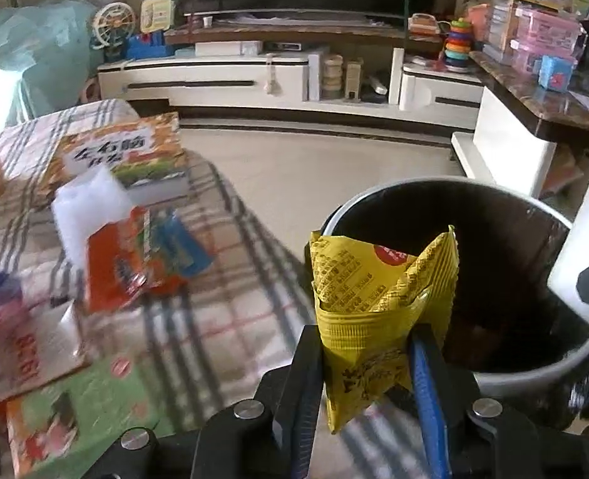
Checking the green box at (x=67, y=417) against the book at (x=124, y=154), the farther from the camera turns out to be the book.
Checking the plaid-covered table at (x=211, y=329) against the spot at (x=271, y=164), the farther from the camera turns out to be the spot at (x=271, y=164).
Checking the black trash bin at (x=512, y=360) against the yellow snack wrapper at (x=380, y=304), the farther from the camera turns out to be the black trash bin.
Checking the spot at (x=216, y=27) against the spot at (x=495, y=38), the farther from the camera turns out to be the spot at (x=216, y=27).
